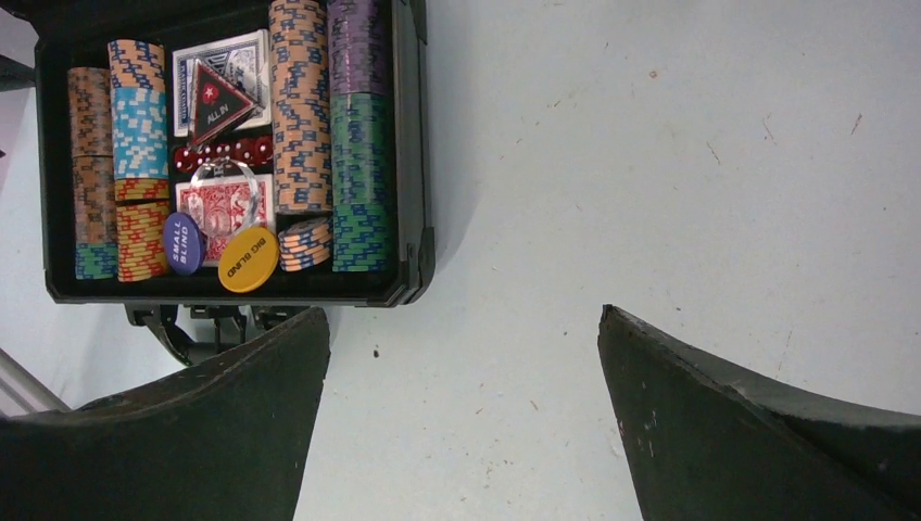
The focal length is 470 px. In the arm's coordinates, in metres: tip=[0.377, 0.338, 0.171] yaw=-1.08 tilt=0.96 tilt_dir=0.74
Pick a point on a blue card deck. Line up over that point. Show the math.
Blue card deck: pixel (252, 60)
Spot straight below the gripper: (546, 296)
Gap right in the picture ≈ -0.200 m
Gap up in the picture ≈ 0.166 m
Picture right, in the arm's axes = (cos(yaw), sin(yaw)) = (cos(-1.08), sin(-1.08)) = (0.471, -0.882)
Picture up, in the arm's axes = (-sin(yaw), cos(yaw)) = (0.882, 0.471)
Move = gap right × picture right + gap up × picture up = -0.200 × (0.471, -0.882) + 0.166 × (0.882, 0.471) = (0.052, 0.255) m
Goal = tip + move = (0.377, 0.338) + (0.052, 0.255) = (0.429, 0.593) m
Length of the move = √(0.052² + 0.255²) = 0.260 m
Lined up before the move (within 0.02 m)? 0.260 ≥ 0.02, so no
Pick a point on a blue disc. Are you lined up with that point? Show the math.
Blue disc: pixel (183, 241)
Spot straight below the gripper: (546, 296)
Gap right in the picture ≈ -0.256 m
Gap up in the picture ≈ 0.038 m
Picture right, in the arm's axes = (cos(yaw), sin(yaw)) = (cos(-1.08), sin(-1.08)) = (0.471, -0.882)
Picture up, in the arm's axes = (-sin(yaw), cos(yaw)) = (0.882, 0.471)
Move = gap right × picture right + gap up × picture up = -0.256 × (0.471, -0.882) + 0.038 × (0.882, 0.471) = (-0.087, 0.244) m
Goal = tip + move = (0.377, 0.338) + (-0.087, 0.244) = (0.290, 0.582) m
Length of the move = √((-0.087)² + 0.244²) = 0.259 m
Lined up (within 0.02 m)? 0.259 ≥ 0.02, so no
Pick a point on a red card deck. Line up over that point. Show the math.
Red card deck: pixel (212, 206)
Spot straight below the gripper: (546, 296)
Gap right in the picture ≈ -0.234 m
Gap up in the picture ≈ 0.063 m
Picture right, in the arm's axes = (cos(yaw), sin(yaw)) = (cos(-1.08), sin(-1.08)) = (0.471, -0.882)
Picture up, in the arm's axes = (-sin(yaw), cos(yaw)) = (0.882, 0.471)
Move = gap right × picture right + gap up × picture up = -0.234 × (0.471, -0.882) + 0.063 × (0.882, 0.471) = (-0.055, 0.236) m
Goal = tip + move = (0.377, 0.338) + (-0.055, 0.236) = (0.322, 0.574) m
Length of the move = √((-0.055)² + 0.236²) = 0.242 m
Lined up before the move (within 0.02 m)? 0.242 ≥ 0.02, so no
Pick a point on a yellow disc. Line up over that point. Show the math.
Yellow disc: pixel (248, 261)
Spot straight below the gripper: (546, 296)
Gap right in the picture ≈ -0.194 m
Gap up in the picture ≈ 0.023 m
Picture right, in the arm's axes = (cos(yaw), sin(yaw)) = (cos(-1.08), sin(-1.08)) = (0.471, -0.882)
Picture up, in the arm's axes = (-sin(yaw), cos(yaw)) = (0.882, 0.471)
Move = gap right × picture right + gap up × picture up = -0.194 × (0.471, -0.882) + 0.023 × (0.882, 0.471) = (-0.071, 0.182) m
Goal = tip + move = (0.377, 0.338) + (-0.071, 0.182) = (0.306, 0.520) m
Length of the move = √((-0.071)² + 0.182²) = 0.195 m
Lined up before the move (within 0.02 m)? 0.195 ≥ 0.02, so no
